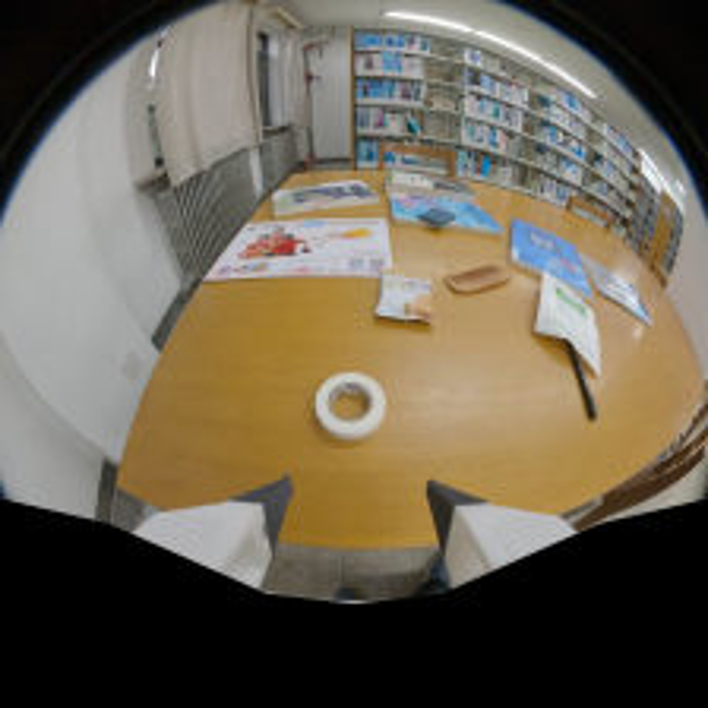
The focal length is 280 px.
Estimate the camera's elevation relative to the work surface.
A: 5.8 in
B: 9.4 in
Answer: B
